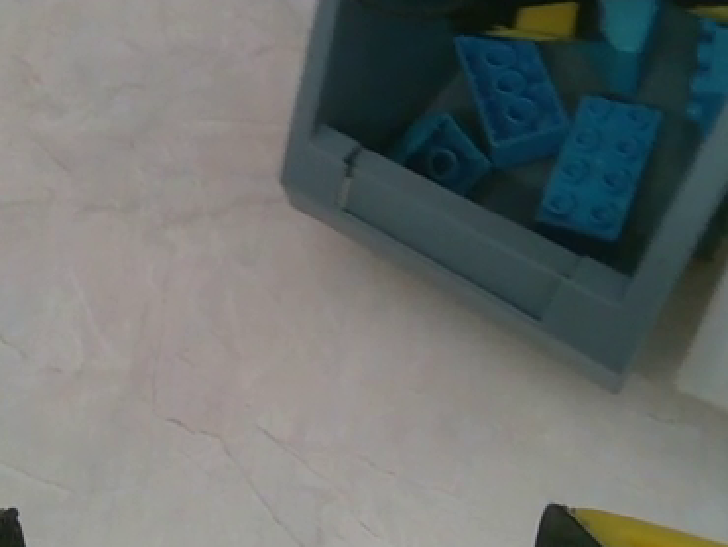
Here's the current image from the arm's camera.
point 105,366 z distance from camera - 353 millimeters.
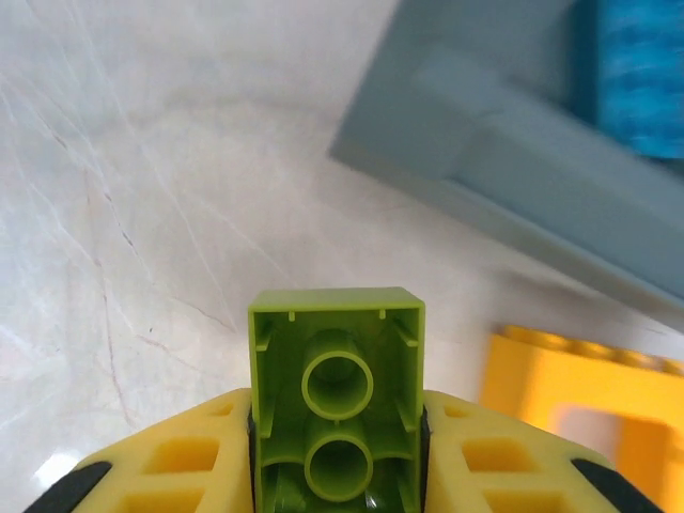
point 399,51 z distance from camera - 92 millimeters.
